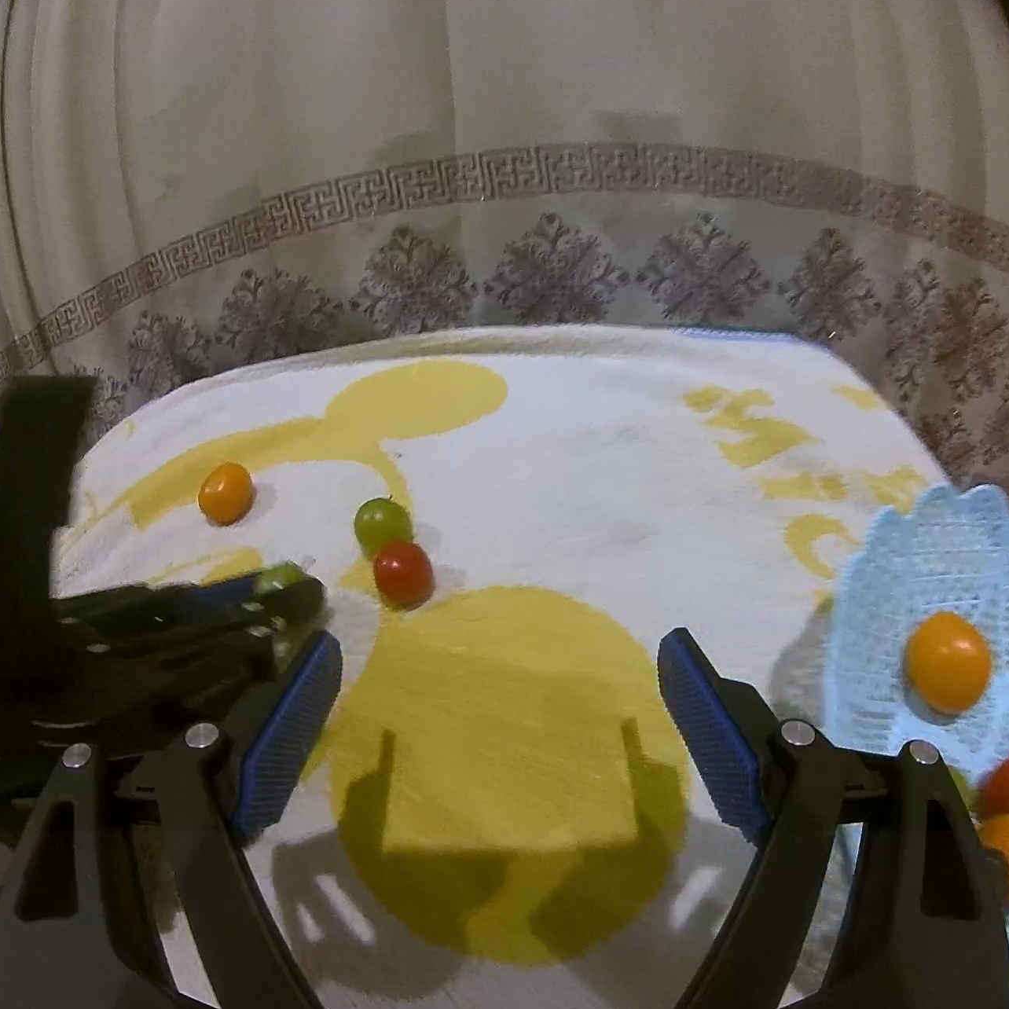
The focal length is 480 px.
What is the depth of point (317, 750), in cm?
16.7
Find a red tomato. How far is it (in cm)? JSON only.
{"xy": [402, 566], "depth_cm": 21.1}
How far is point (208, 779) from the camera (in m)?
0.062
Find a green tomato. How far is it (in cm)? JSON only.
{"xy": [380, 521], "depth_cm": 23.6}
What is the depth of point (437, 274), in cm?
47.5
